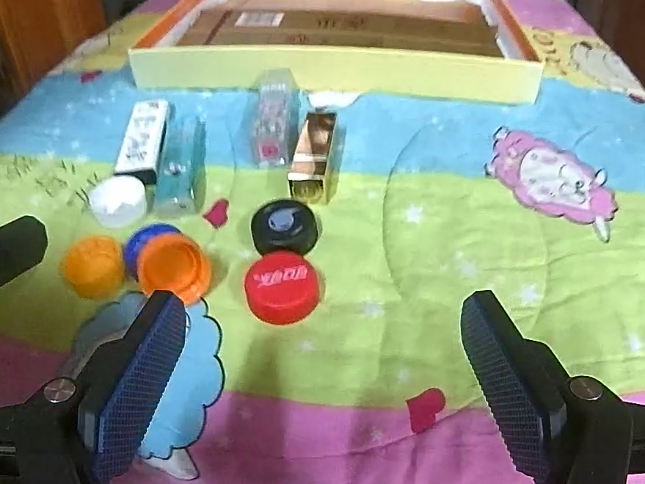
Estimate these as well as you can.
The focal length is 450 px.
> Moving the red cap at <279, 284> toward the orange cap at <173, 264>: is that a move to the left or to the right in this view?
left
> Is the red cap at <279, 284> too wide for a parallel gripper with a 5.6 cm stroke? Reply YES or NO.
NO
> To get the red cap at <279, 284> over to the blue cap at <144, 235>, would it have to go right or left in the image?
left
